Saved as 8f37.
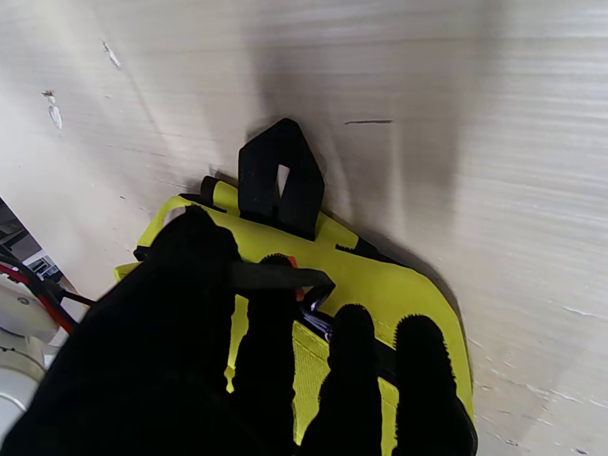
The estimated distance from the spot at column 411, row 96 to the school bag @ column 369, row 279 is 3.6 inches.
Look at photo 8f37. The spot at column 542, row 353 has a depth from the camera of 8.3 inches.
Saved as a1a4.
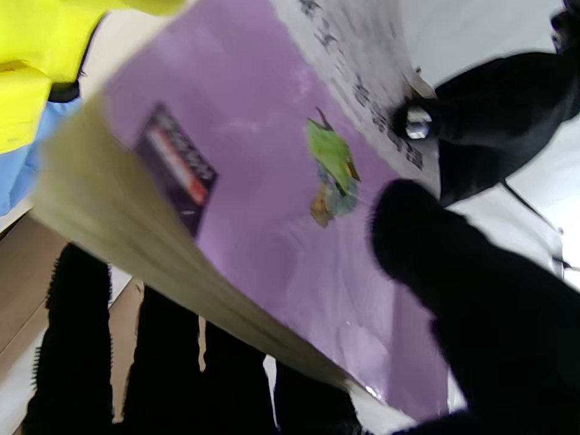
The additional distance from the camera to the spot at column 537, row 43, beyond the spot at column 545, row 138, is 24.7 inches.
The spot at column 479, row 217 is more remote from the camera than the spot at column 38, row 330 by 21.4 inches.
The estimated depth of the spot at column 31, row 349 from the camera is 16.0 inches.
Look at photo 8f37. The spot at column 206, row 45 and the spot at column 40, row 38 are 7.3 inches apart.
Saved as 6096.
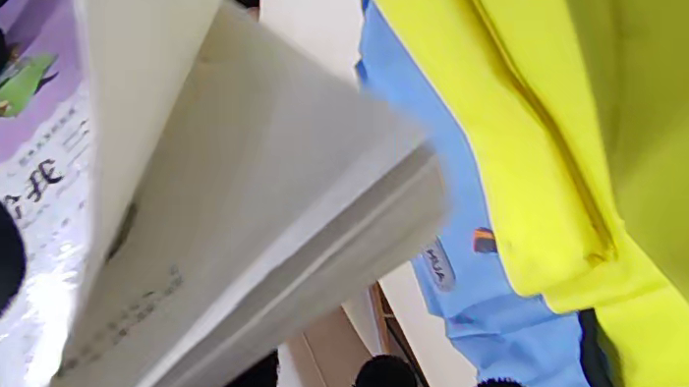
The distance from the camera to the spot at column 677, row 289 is 10.1 inches.
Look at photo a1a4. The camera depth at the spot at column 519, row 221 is 40.0 inches.
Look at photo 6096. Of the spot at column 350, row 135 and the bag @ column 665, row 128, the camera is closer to the spot at column 350, row 135.
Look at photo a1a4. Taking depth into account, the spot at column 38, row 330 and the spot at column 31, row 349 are 1.0 inches apart.
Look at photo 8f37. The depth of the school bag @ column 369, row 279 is 7.5 inches.
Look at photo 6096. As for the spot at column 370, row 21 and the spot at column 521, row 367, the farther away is the spot at column 370, row 21.
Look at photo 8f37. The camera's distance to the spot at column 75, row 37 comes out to 9.4 inches.
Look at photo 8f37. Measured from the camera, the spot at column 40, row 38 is 10.3 inches away.
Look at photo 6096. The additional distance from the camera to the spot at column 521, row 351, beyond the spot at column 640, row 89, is 3.8 inches.
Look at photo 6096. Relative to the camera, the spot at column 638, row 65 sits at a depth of 10.1 inches.
